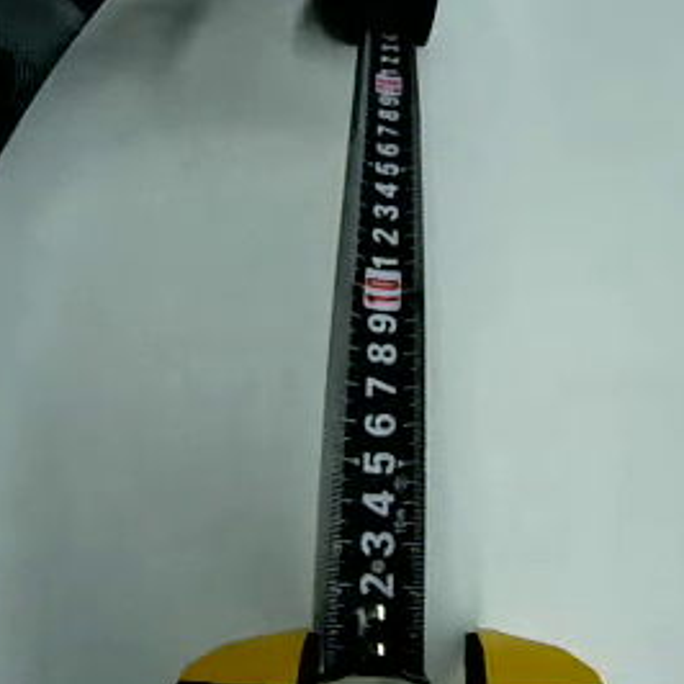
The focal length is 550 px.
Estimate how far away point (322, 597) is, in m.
0.130
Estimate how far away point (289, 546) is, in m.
0.136
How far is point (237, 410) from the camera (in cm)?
15.1
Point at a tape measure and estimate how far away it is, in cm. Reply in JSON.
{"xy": [371, 538], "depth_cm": 12.3}
